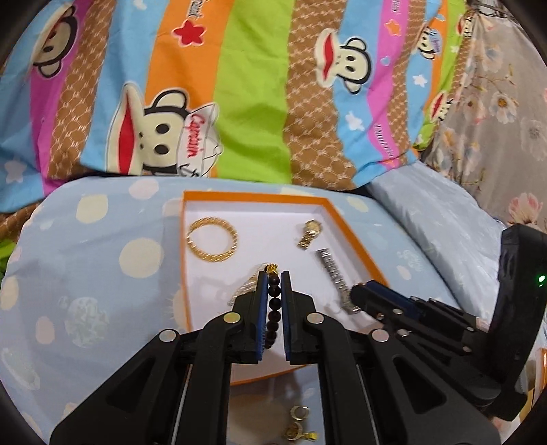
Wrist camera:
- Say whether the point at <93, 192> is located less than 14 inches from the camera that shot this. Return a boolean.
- true
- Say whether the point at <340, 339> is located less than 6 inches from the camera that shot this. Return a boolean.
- true
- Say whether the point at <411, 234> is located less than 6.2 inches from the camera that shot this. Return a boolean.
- false
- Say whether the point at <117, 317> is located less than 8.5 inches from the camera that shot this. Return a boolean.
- true
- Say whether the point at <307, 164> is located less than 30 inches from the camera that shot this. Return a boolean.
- true
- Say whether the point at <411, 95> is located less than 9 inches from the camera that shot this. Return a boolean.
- false
